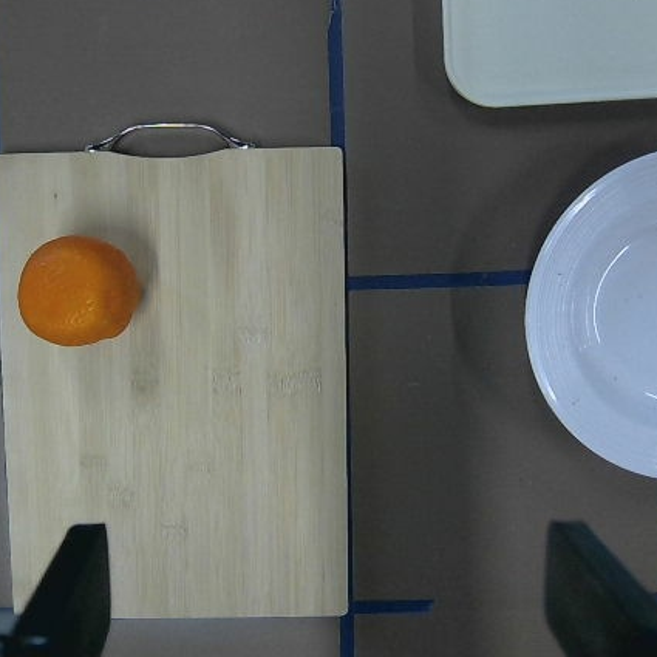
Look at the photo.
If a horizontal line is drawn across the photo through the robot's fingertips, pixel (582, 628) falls below it.
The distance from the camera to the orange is 440 mm.
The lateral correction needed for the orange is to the left.
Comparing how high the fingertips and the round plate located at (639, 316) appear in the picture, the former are lower.
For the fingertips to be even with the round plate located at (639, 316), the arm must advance 344 mm.
